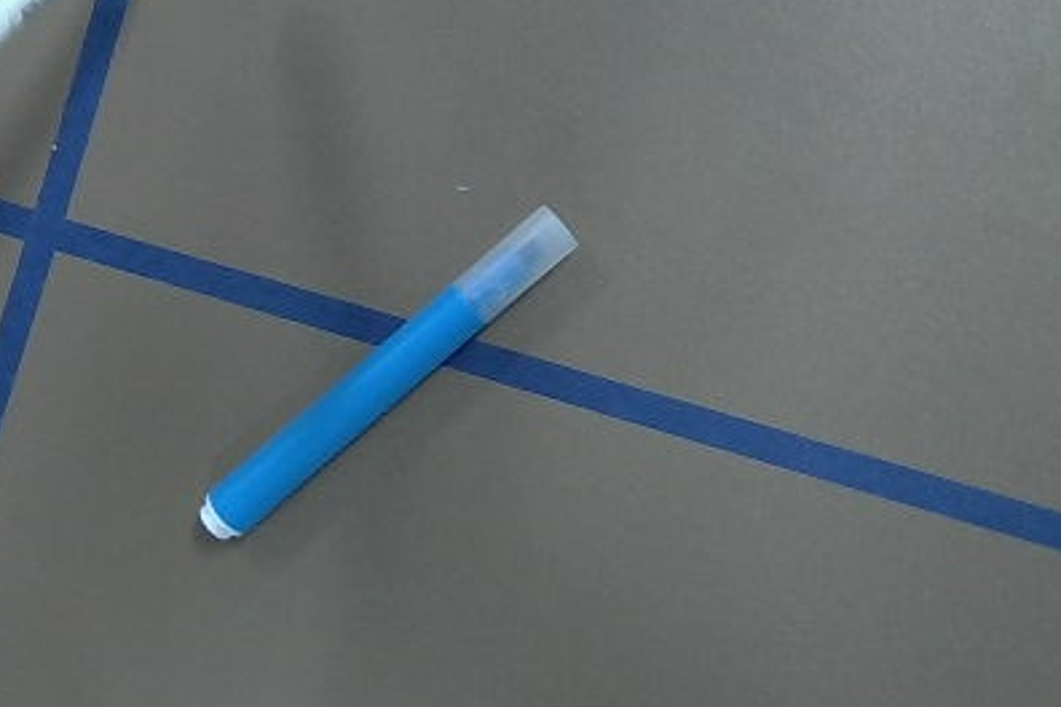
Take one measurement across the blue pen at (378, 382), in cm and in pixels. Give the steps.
Physical span ≈ 13.4 cm
Endpoints: (205, 532), (564, 222)
Apparent span = √((564 − 205)² + (532 − 222)²) = 474 px
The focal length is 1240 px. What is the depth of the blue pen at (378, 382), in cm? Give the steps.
Depth = focal length × physical span ÷ apparent span = 1240 × 13.4 ÷ 474 = 35.1 cm
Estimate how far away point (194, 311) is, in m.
0.367
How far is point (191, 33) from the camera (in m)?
0.374
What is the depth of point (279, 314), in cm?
36.4
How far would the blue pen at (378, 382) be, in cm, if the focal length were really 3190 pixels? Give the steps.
Depth = focal length × physical span ÷ apparent span = 3190 × 13.4 ÷ 474 = 90.2 cm
